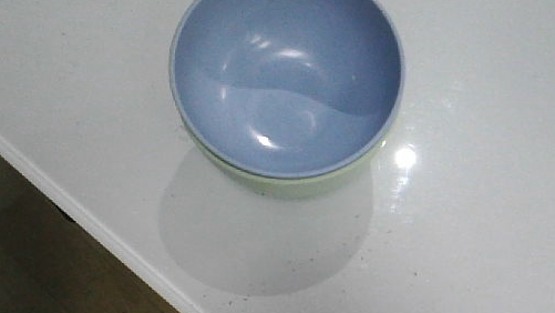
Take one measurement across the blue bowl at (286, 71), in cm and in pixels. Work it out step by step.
True size ≈ 13.1 cm
Opposite edges: (171, 81), (401, 81)
Size in pixels = 401 - 171 = 230 px
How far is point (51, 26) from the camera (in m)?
0.418
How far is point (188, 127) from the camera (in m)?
0.305
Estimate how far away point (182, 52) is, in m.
0.317
